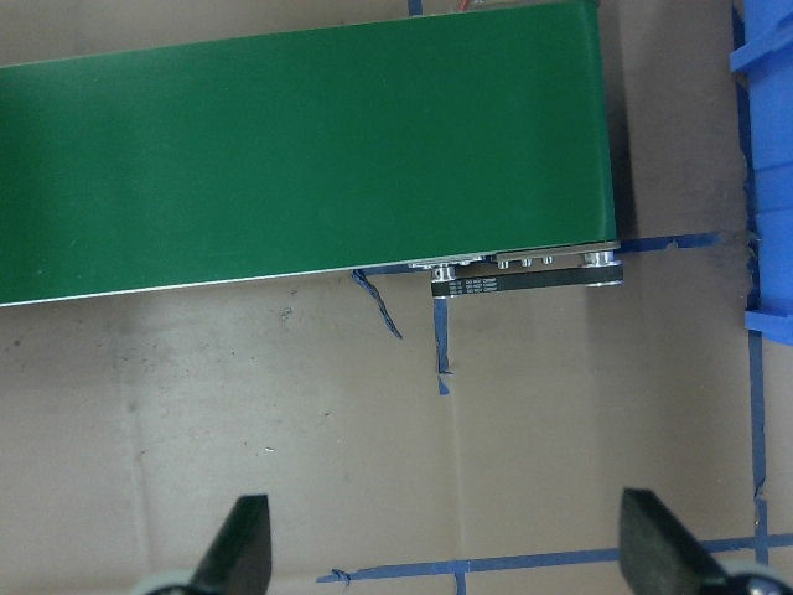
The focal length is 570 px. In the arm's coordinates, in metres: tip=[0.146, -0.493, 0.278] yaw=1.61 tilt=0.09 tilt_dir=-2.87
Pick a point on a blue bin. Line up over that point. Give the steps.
Blue bin: pixel (763, 58)
Spot straight below the gripper: (424, 371)
Gap right in the image ≈ 0.230 m
Gap up in the image ≈ 0.215 m
Image right, in the arm's axes = (cos(yaw), sin(yaw)) = (cos(1.61), sin(1.61)) = (-0.039, 0.999)
Image up, in the arm's axes = (-sin(yaw), cos(yaw)) = (-0.999, -0.039)
Move = gap right × image right + gap up × image up = 0.230 × (-0.039, 0.999) + 0.215 × (-0.999, -0.039) = (-0.224, 0.221) m
New position = tip + move = (0.146, -0.493) + (-0.224, 0.221) = (-0.078, -0.272) m
Distance to move = √((-0.224)² + 0.221²) = 0.315 m
Already lined up (within 0.02 m)? 0.315 ≥ 0.02, so no
